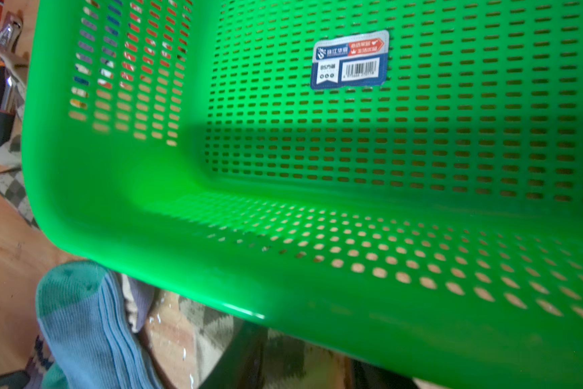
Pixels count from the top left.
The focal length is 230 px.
the green basket at [341, 125] offset from gripper (L/R) (cm): right: 2.2
Vertical TCP aim correction toward the green basket at [341, 125] (wrist cam): up
fingertip approach offset of the green basket at [341, 125] (cm): 10.1
